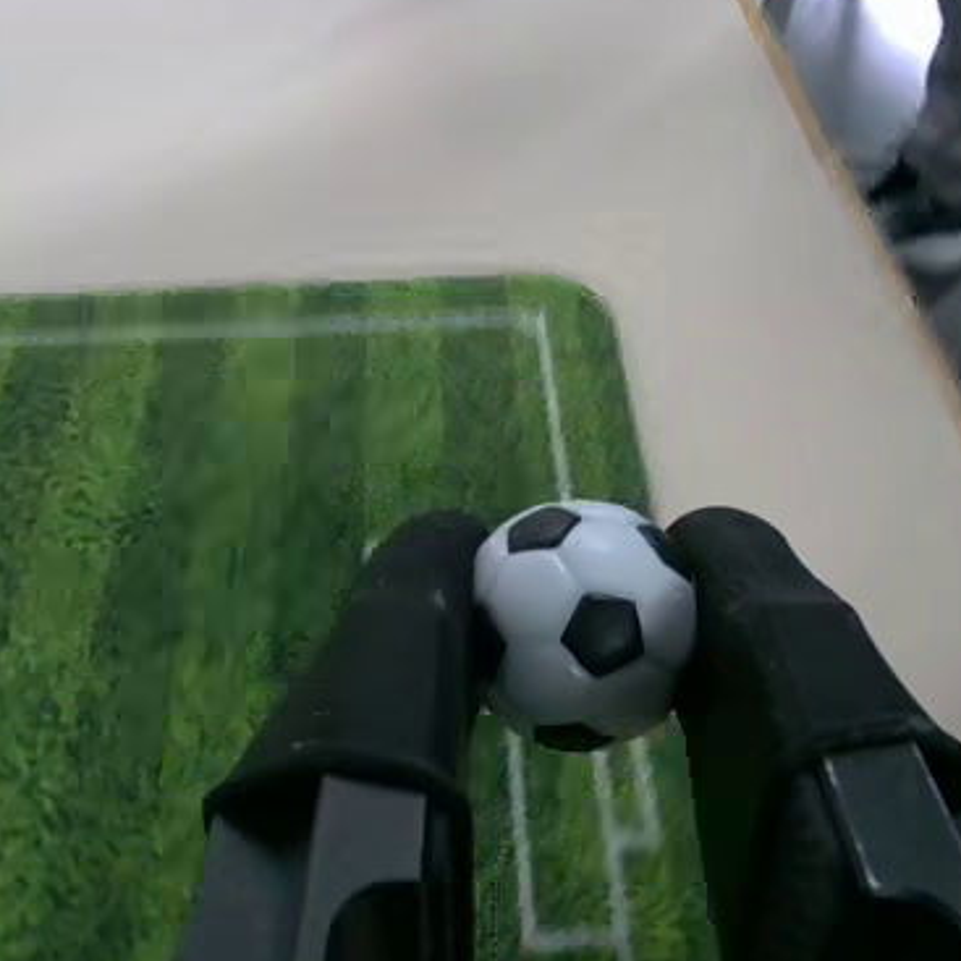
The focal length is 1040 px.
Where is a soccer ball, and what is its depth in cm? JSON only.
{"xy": [582, 585], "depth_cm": 8.5}
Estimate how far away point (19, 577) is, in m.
0.157
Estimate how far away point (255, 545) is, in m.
0.159
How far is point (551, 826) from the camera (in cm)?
12.8
